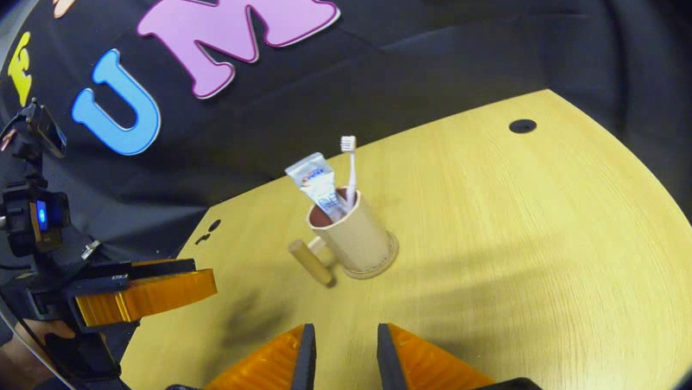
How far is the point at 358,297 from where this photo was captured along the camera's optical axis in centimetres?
33.4

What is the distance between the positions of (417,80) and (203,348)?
0.73m

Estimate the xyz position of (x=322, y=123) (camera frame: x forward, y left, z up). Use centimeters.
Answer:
(61.9, 5.2, 18.7)

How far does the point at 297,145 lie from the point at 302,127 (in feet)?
0.21

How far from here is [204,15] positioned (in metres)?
0.38

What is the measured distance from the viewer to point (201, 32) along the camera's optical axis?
0.41 metres

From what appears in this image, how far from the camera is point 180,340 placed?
0.44m

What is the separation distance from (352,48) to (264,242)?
0.47 meters

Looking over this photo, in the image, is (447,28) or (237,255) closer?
(447,28)

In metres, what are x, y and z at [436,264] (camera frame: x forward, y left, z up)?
(0.316, -0.111, -0.094)

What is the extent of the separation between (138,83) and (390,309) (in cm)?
73.5

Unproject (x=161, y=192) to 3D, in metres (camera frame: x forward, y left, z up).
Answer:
(0.793, 0.622, 0.018)

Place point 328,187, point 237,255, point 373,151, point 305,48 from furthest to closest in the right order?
point 373,151
point 237,255
point 305,48
point 328,187

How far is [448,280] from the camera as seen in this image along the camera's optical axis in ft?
0.95

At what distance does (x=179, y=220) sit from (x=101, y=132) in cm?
47.7

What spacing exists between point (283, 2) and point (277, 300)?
58.9 centimetres

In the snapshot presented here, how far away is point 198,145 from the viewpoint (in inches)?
25.80

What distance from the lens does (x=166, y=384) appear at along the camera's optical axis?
0.34 meters

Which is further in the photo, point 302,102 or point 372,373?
point 302,102

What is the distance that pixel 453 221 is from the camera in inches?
13.98

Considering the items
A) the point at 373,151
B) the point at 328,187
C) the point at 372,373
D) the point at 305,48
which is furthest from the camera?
the point at 373,151

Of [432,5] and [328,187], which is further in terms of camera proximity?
[432,5]

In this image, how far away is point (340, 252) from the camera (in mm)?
345
